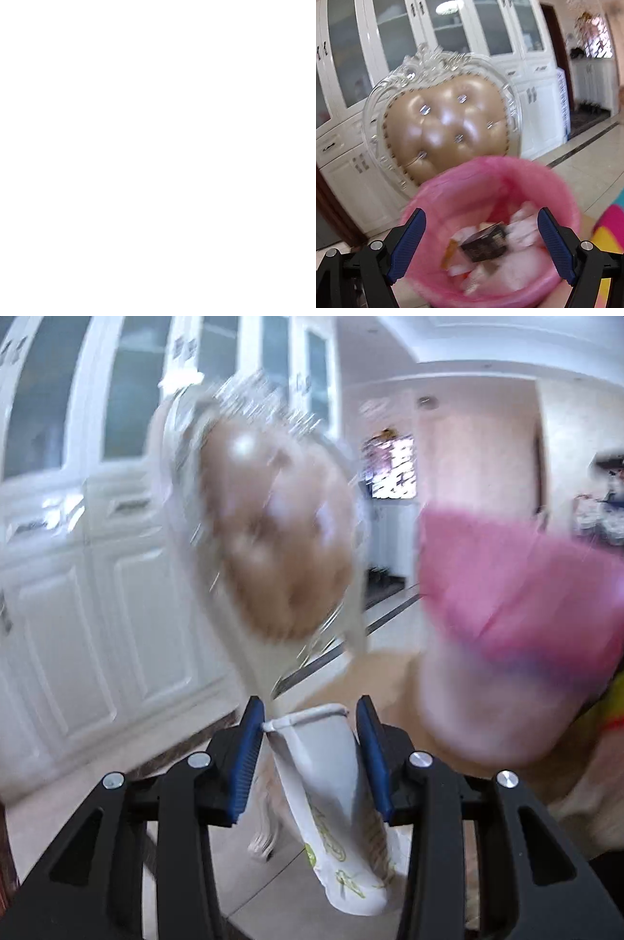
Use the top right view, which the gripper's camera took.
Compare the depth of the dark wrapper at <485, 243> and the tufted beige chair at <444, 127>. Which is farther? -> The tufted beige chair is the farther one.
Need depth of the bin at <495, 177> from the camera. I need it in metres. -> 0.292 metres, roughly.
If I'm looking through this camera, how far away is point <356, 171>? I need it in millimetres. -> The depth is 1114 millimetres.
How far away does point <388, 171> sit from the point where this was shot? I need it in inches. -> I'd say 18.4 inches.
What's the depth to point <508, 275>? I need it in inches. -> That's 5.8 inches.
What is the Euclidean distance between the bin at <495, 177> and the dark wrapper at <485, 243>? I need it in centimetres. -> approx 11.4 centimetres
